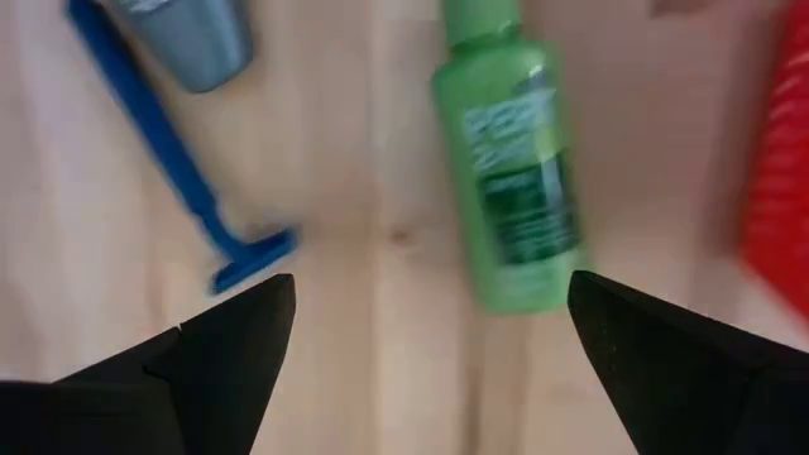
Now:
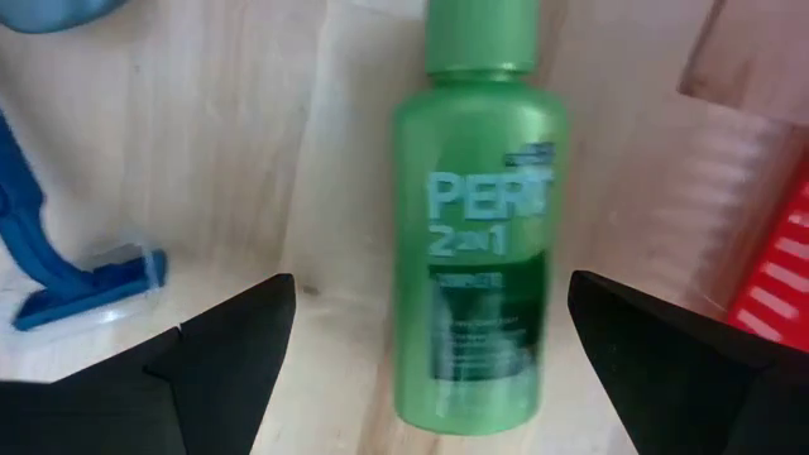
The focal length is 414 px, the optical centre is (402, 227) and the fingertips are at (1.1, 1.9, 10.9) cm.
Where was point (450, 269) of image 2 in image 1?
[492, 177]
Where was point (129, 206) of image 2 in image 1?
[270, 199]
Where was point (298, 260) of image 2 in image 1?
[389, 213]
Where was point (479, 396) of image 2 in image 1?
[545, 271]
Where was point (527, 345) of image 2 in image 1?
[570, 224]
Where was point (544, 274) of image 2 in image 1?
[567, 168]
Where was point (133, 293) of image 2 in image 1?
[282, 255]
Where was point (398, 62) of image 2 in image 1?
[428, 51]
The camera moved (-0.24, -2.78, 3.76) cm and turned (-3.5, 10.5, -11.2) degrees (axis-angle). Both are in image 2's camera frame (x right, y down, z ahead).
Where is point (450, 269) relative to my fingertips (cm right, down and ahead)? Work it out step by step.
Same point in image 1: (492, 177)
Lens distortion: small
Without the rotation = (492, 177) rotated by (3.5, -10.5, 11.2) degrees = (426, 164)
Parallax in y = 164 - 269 = -105 px
Pixels from centre = 164 - 227 = -63 px
Depth = (focal length · move down - pixels from centre · move ahead) / parallax = (414 · (-2.78) - (-63) · 3.76) / (-105) = (-1150.92 - (-236.88)) / (-105) = -914.04 / (-105) = 8.7 cm
Right of the camera = (x - centre x) · depth / focal length = (450 - 402) · 8.7 / 414 = 1.0 cm
Down from the camera = (y - centre y) · depth / focal length = (269 - 227) · 8.7 / 414 = 0.9 cm
Offset = (right, down, depth) - fingertips = (1.0, 0.9, 8.7) - (1.1, 1.9, 10.9) = (-0.1, -1.0, -2.2) cm
Between the fingers? maybe
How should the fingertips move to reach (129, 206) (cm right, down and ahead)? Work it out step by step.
Same point in image 1: (270, 199)
Lens distortion: small
Without the rotation = (270, 199) rotated by (3.5, -10.5, 11.2) degrees = (191, 135)
Parallax in y = 135 - 206 = -71 px
Pixels from centre = 135 - 227 = -92 px
Depth = (focal length · move down - pixels from centre · move ahead) / parallax = (414 · (-2.78) - (-92) · 3.76) / (-71) = (-1150.92 - (-345.92)) / (-71) = -805 / (-71) = 11.3 cm
Right of the camera = (x - centre x) · depth / focal length = (129 - 402) · 11.3 / 414 = -7.5 cm
Down from the camera = (y - centre y) · depth / focal length = (206 - 227) · 11.3 / 414 = -0.6 cm
Offset = (right, down, depth) - fingertips = (-7.5, -0.6, 11.3) - (1.1, 1.9, 10.9) = (-8.6, -2.5, 0.4) cm
Between the fingers? no
